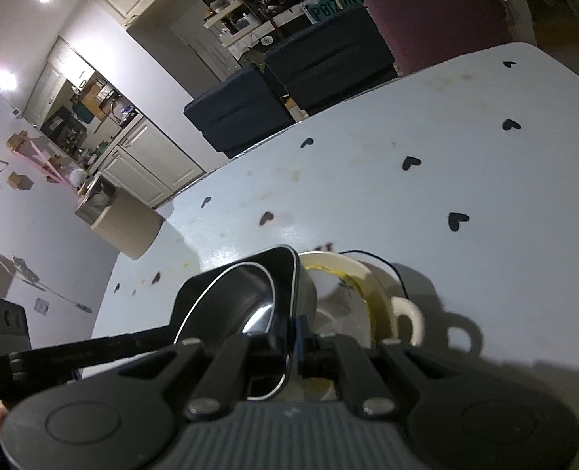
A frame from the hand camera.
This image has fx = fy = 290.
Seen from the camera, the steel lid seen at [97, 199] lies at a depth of 59.3 cm.
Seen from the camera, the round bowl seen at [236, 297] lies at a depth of 21.1 cm.
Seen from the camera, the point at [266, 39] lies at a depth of 173.0 cm.
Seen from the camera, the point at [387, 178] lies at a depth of 37.2 cm.
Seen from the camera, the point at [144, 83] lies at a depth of 186.6 cm.
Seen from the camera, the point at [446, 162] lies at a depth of 32.9 cm.
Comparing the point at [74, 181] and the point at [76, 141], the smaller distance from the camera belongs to the point at [74, 181].
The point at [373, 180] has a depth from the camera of 38.6 cm.
